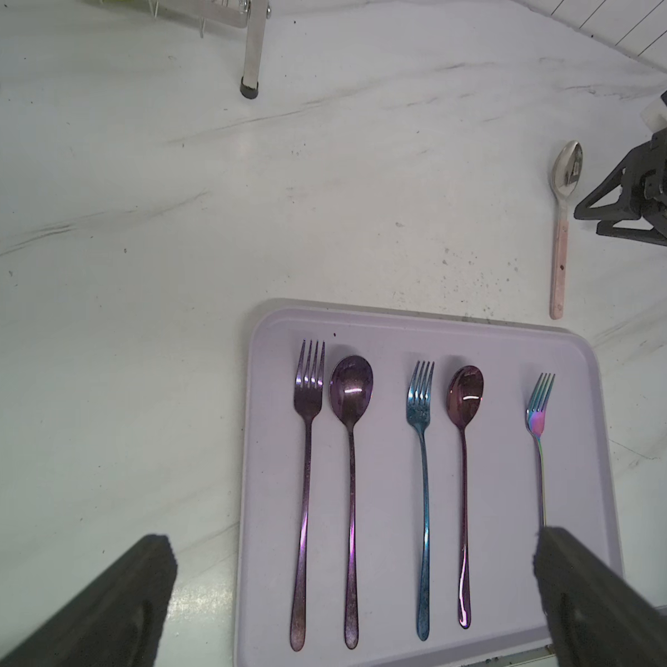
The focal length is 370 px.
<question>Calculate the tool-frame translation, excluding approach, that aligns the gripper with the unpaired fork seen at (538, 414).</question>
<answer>Right by 215 millimeters, down by 158 millimeters.</answer>
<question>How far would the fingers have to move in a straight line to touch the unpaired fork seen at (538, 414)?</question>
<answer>Approximately 364 millimeters.</answer>
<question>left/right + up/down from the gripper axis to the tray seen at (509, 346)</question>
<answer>Right by 190 millimeters, down by 103 millimeters.</answer>
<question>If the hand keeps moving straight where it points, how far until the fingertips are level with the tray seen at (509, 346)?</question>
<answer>Approximately 285 millimeters.</answer>
